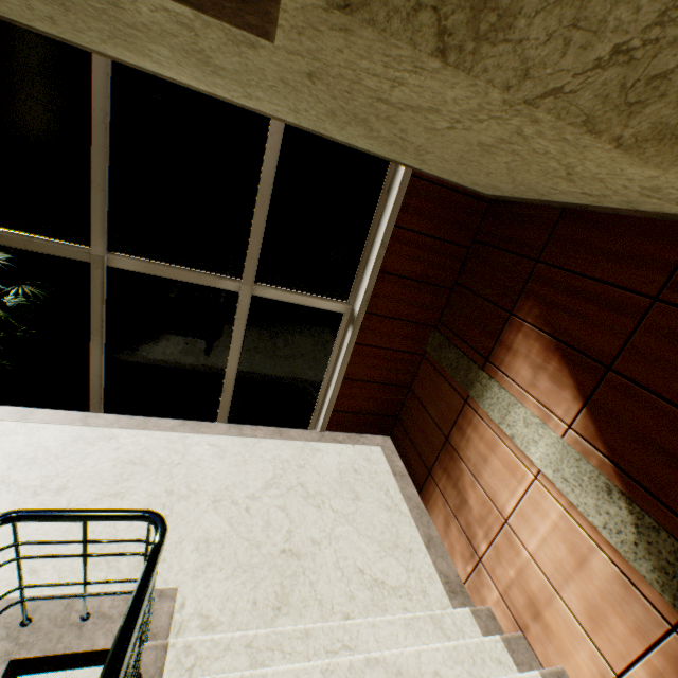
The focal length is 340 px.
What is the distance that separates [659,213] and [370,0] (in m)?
2.12

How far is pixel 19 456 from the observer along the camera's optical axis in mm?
3061

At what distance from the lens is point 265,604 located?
101 inches

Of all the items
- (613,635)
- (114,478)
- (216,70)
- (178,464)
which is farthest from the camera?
(178,464)

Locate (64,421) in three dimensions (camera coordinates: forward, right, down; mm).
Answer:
(3541, -2872, 858)

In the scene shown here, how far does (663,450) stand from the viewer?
6.35 feet

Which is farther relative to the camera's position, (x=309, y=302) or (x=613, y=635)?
(x=309, y=302)

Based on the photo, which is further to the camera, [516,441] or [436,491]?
[436,491]

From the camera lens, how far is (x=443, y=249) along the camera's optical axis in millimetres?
3812

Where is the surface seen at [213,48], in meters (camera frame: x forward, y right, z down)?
(1.52, -0.56, -1.30)

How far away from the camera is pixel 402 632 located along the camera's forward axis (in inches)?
97.6

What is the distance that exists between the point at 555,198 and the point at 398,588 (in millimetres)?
3419

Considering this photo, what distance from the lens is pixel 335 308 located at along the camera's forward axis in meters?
4.02

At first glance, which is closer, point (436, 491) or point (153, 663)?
point (153, 663)

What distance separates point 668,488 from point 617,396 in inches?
22.0

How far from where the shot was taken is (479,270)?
3.66 m

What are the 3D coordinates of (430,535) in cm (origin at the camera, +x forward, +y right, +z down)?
(354, 96, 205)

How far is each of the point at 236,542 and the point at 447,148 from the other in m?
3.38

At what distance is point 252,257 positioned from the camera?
3.51 metres

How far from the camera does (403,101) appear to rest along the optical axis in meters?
1.43

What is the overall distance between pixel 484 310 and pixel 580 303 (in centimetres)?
99

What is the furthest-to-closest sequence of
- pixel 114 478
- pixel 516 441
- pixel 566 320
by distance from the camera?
1. pixel 114 478
2. pixel 516 441
3. pixel 566 320

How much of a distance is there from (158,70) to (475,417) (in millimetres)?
3865
